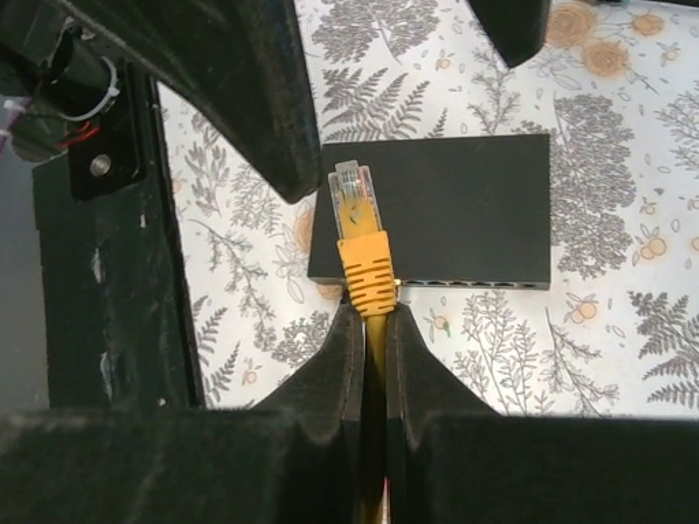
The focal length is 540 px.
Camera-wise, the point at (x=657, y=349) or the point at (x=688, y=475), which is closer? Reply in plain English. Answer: The point at (x=688, y=475) is closer to the camera.
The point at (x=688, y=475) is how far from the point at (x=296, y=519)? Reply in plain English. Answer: 3 centimeters
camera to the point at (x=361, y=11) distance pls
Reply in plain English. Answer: Estimated at 44 centimeters.
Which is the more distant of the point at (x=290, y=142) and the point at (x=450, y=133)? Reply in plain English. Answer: It would be the point at (x=450, y=133).
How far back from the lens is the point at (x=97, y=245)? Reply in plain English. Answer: It's about 46 centimeters away.
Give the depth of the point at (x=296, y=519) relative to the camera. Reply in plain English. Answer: Maybe 4 centimeters.
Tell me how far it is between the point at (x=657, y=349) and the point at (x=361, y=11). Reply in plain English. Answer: Just about 34 centimeters.
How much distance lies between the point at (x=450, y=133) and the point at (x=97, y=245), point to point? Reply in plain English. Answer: Close to 30 centimeters.
